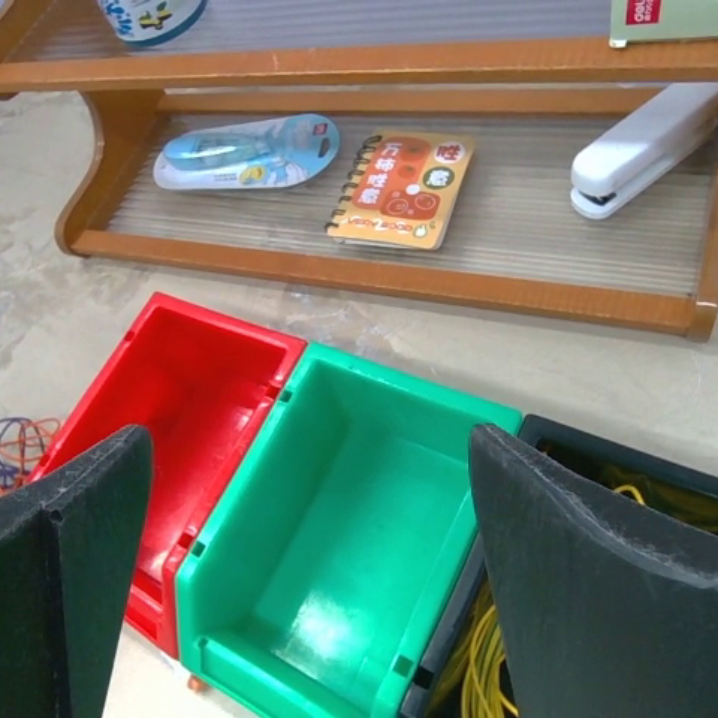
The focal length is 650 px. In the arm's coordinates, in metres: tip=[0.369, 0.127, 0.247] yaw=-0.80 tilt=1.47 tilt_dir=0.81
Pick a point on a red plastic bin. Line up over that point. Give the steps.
Red plastic bin: at (195, 373)
Where the gripper would land: (431, 595)
Error right in the image ≈ -0.158 m
Error up in the image ≈ 0.173 m
Image right, in the arm's axes = (cos(yaw), sin(yaw)) = (cos(-0.80), sin(-0.80)) = (0.697, -0.717)
Image up, in the arm's axes = (-sin(yaw), cos(yaw)) = (0.717, 0.697)
Move = error right · image right + error up · image up = -0.158 · (0.697, -0.717) + 0.173 · (0.717, 0.697) = (0.014, 0.234) m
Goal = tip + move = (0.369, 0.127) + (0.014, 0.234) = (0.383, 0.361) m
Distance to move = √(0.014² + 0.234²) = 0.234 m
Lined up to begin with (within 0.02 m)? 0.234 ≥ 0.02, so no
